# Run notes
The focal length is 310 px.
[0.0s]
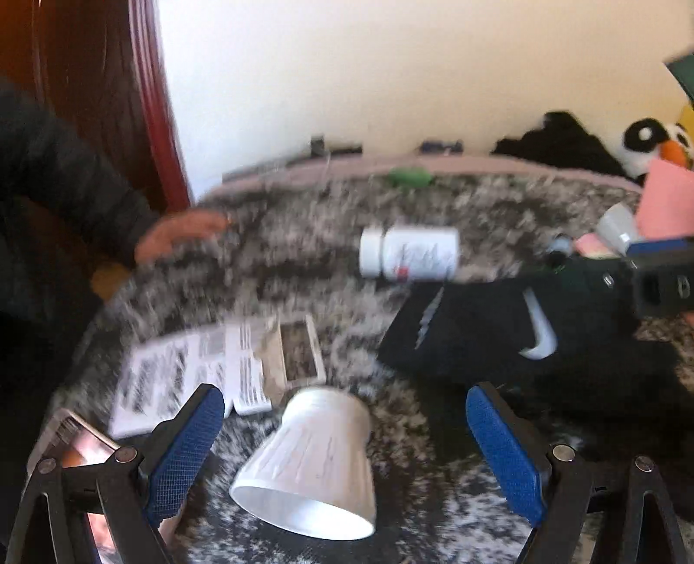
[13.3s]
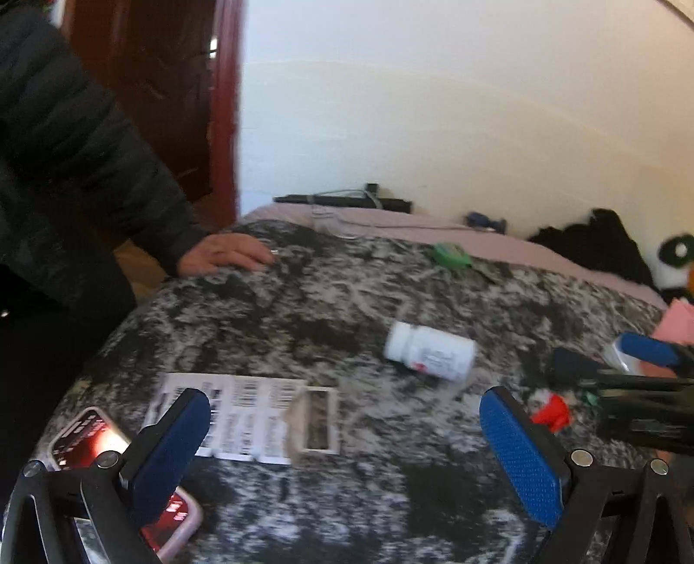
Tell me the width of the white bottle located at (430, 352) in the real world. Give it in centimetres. roughly 4.3 cm
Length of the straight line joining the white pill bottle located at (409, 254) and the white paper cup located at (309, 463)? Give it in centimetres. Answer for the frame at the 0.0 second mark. About 17.9 cm, straight-line.
